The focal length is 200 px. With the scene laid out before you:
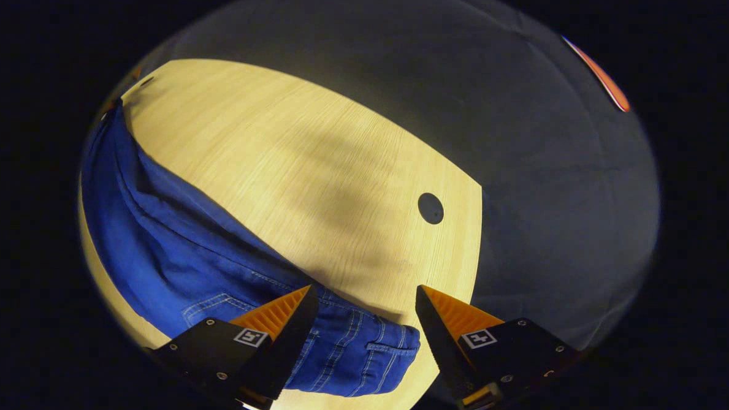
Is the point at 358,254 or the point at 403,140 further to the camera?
the point at 403,140

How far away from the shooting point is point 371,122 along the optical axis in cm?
32.9

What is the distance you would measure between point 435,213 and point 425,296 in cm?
20.7

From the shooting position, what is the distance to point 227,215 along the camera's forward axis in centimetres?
18.2

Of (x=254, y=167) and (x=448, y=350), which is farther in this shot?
(x=254, y=167)

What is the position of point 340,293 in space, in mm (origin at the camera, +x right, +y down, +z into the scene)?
(-27, 114, 201)

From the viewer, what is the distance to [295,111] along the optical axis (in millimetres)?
266

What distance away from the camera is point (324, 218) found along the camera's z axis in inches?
8.83

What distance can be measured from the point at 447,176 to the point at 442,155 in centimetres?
6.4

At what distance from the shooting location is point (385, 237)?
0.25 meters

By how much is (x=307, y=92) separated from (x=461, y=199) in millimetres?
375

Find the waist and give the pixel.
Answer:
(363, 352)

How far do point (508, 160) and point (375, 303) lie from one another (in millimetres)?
375

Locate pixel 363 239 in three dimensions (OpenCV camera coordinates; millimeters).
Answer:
(-1, 48, 237)

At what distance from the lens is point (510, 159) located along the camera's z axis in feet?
0.99

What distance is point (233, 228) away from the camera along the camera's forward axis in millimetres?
178

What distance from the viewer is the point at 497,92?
0.663 ft

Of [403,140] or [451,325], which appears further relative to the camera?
[403,140]
